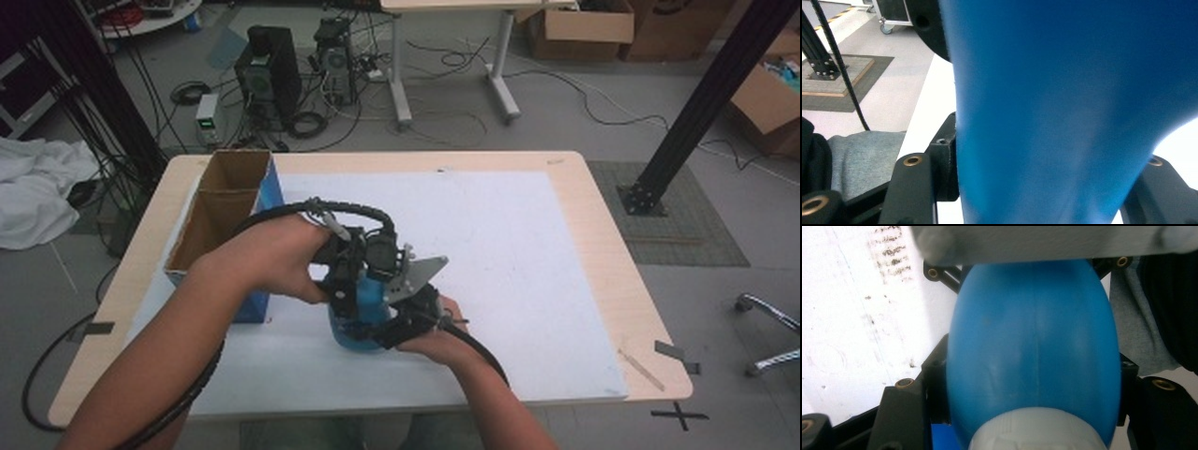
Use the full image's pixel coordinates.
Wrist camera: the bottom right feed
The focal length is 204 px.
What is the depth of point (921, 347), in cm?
27.1
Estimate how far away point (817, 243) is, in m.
0.234
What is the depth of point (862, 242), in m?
0.229
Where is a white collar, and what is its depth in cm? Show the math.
Location: (1036, 432)
Endpoints: (980, 428), (1093, 428)
Size in the image = 1093 - 980 = 113 px
Real size ~ 3.3 cm
Distance = focal length * real size / size in the image = 204 * 3.3 / 113 = 6.0 cm
